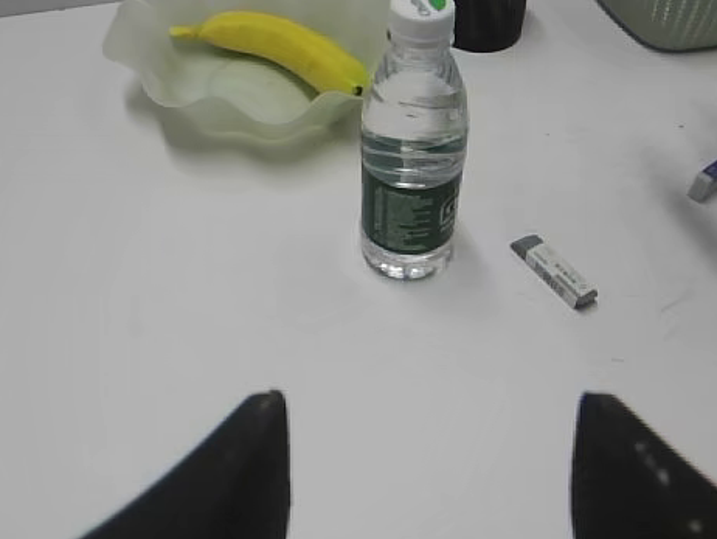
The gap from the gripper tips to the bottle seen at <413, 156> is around 29.0 cm.
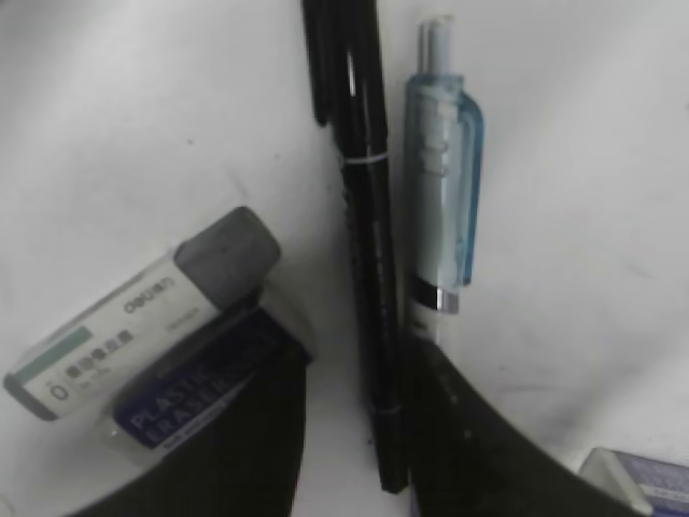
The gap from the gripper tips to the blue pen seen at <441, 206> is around 4.7 cm.
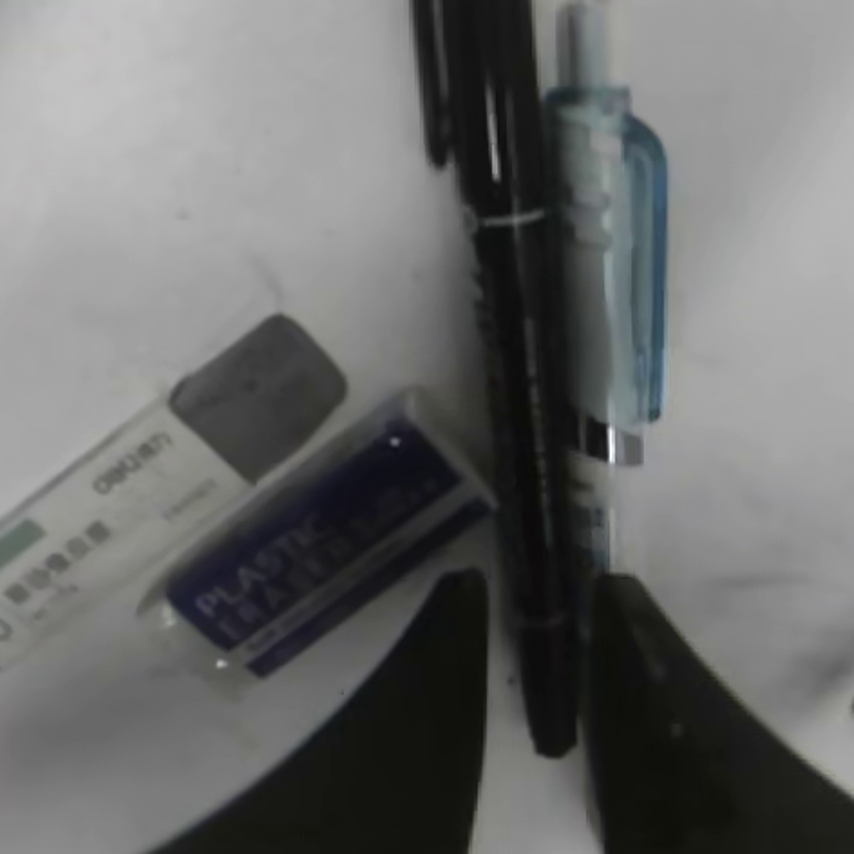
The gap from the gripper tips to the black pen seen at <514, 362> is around 4.1 cm.
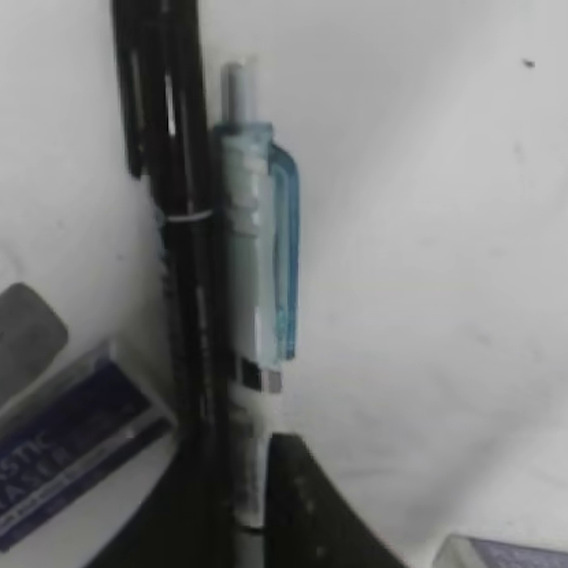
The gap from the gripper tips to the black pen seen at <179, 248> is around 4.6 cm.
